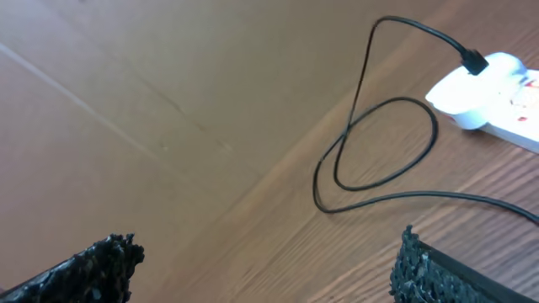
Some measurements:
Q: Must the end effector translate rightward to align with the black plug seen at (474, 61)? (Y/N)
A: Y
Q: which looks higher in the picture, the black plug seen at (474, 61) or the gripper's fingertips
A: the black plug seen at (474, 61)
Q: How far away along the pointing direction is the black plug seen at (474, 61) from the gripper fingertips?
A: 17.9 cm
